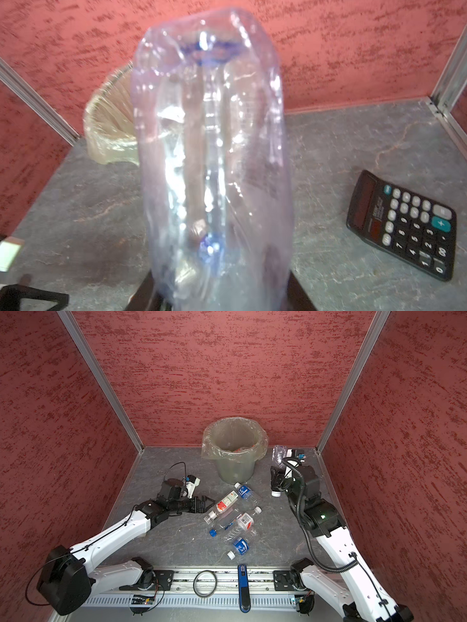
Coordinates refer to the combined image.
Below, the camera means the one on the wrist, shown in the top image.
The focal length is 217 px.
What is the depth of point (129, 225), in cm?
53.4
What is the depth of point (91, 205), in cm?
61.7
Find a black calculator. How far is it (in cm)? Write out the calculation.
Location: (401, 226)
Endpoints: (393, 254), (419, 194)
Size in the image = √((419 - 393)² + (254 - 194)²) = 65 px
Physical size ≈ 11.4 cm
Depth = focal length · physical size / size in the image = 217 · 11.4 / 65 = 38.1 cm
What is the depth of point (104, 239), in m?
0.532
